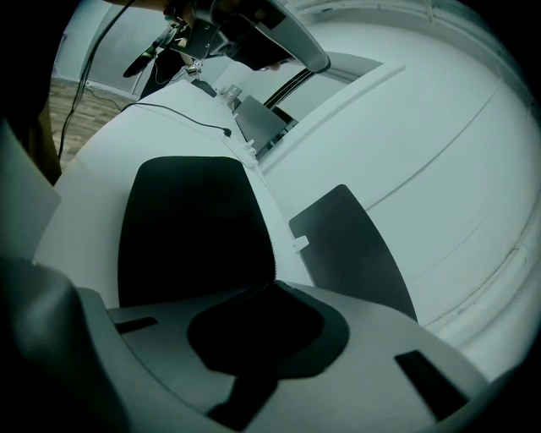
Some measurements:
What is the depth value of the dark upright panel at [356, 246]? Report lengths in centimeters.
31.2

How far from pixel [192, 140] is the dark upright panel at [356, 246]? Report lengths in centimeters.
59.3

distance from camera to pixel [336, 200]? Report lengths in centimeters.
36.5

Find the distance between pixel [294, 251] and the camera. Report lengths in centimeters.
42.2

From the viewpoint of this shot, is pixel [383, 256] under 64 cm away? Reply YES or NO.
YES

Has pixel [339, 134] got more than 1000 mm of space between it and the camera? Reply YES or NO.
NO

